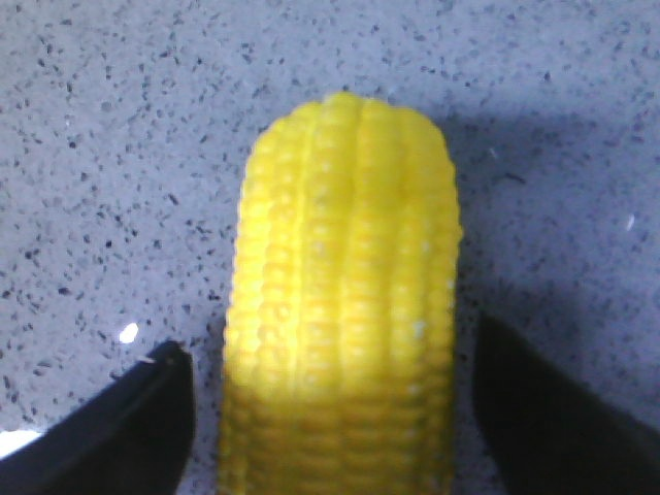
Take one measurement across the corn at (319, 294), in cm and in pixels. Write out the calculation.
Actual size: about 4.6 cm
Edges: (233, 291), (452, 300)
Size in pixels = sqrt((452 - 233)^2 + (300 - 291)^2) = 219 px
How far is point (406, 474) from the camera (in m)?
0.09
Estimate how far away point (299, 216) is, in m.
0.10
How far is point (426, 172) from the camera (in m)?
0.10
